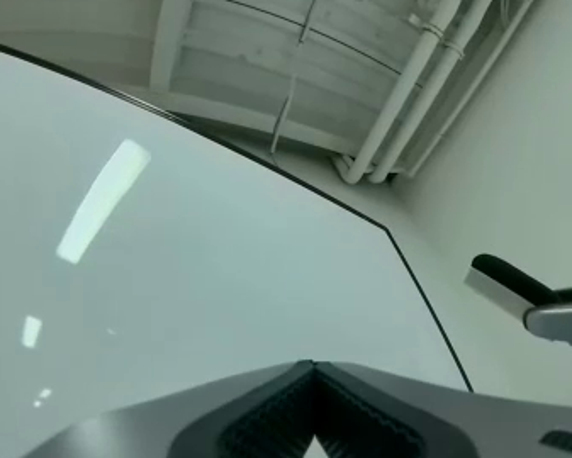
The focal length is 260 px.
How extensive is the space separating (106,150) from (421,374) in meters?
0.524

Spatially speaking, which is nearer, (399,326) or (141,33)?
(399,326)

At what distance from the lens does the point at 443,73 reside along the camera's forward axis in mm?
1111

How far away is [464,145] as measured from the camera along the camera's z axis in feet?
4.239

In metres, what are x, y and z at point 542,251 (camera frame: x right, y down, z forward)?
(1.170, 0.093, 0.847)

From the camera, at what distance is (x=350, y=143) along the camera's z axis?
62.77 inches

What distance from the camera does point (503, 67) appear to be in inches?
41.40

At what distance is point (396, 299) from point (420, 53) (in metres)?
1.262

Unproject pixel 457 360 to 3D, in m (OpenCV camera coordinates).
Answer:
(0.342, 0.266, 0.413)

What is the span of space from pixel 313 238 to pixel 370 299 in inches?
5.36

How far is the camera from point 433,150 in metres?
1.497

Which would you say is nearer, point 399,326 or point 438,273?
point 399,326

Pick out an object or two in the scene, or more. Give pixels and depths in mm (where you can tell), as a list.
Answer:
- whiteboard (26, 306)
- eraser (504, 280): 192 mm

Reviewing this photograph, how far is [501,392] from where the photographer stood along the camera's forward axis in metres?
0.774

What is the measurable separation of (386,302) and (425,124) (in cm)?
157.4

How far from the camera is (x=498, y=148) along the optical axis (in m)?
1.094

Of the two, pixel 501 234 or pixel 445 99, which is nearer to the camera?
pixel 501 234

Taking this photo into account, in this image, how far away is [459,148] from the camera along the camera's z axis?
51.98 inches
